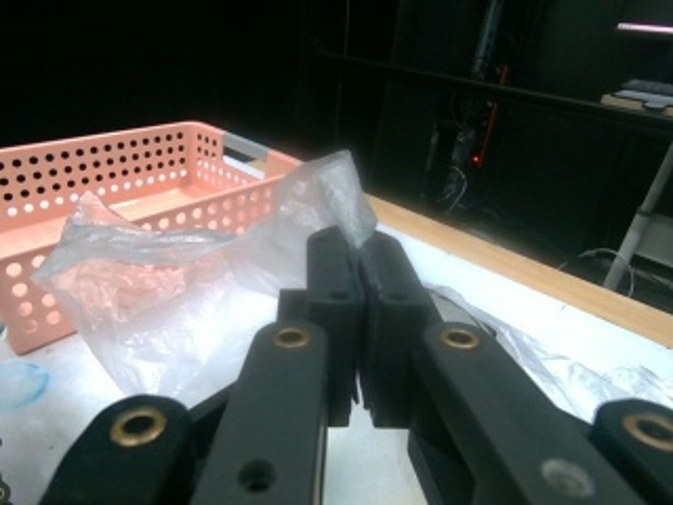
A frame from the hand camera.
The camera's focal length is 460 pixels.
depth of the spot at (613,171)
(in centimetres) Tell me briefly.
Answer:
Along the camera's viewing axis, the spot at (613,171) is 157 cm out.
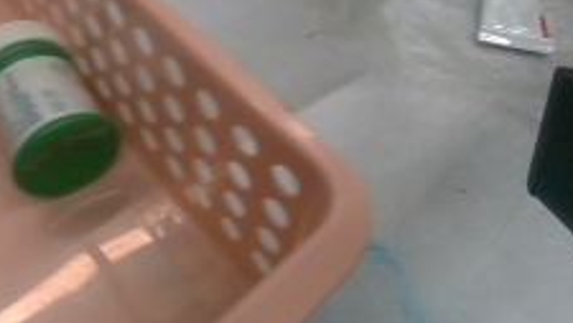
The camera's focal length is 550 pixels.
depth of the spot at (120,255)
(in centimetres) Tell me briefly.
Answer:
Along the camera's viewing axis, the spot at (120,255) is 19 cm out.
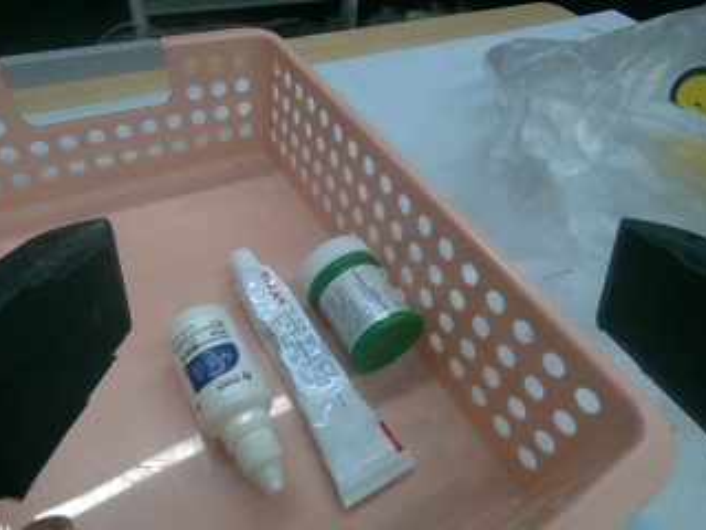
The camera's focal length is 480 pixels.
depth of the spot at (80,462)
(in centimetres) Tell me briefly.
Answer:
Along the camera's viewing axis, the spot at (80,462) is 19 cm out.
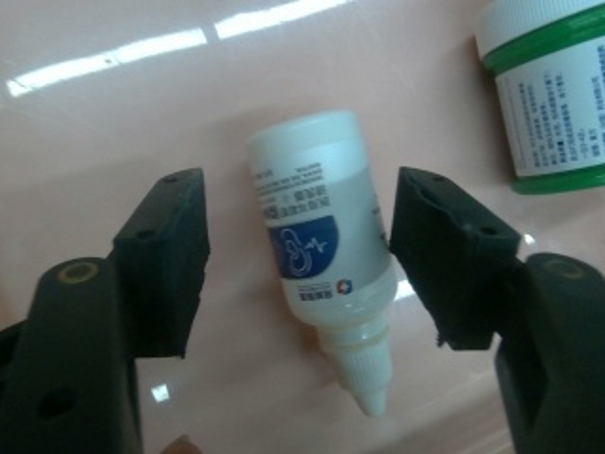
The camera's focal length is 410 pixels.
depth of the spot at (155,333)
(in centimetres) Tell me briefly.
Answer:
Along the camera's viewing axis, the spot at (155,333) is 8 cm out.
